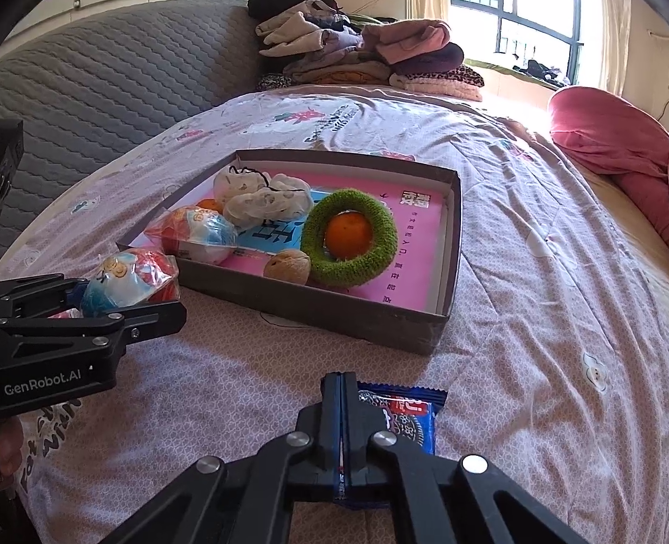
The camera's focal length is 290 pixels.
### How far off is the tray at (432, 328) from whoever took this picture? Tell me briefly.
Around 15.2 centimeters.

### Looking at this photo, is pixel (295, 81) or pixel (203, 398) farther from where the picture was taken? Answer in a sentence.
Pixel (295, 81) is deeper.

### Determine whether pixel (525, 383) is positioned farther from the camera than the blue cookie packet at (408, 418).
Yes.

### Can you tell how far pixel (451, 476) is from the camera? Tell me briefly.
Around 5.8 centimeters.

### Compare pixel (196, 147) with pixel (551, 323): which one is closer to the camera? Answer in a sentence.
Pixel (551, 323) is closer to the camera.

